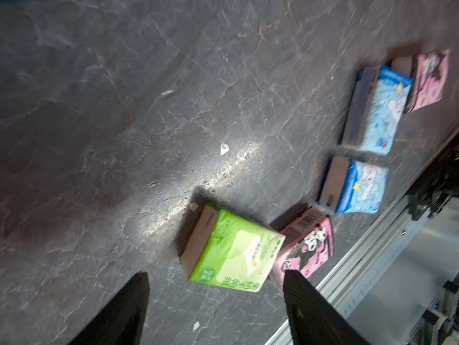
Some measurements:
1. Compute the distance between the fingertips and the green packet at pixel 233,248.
I estimate 4.8 cm.
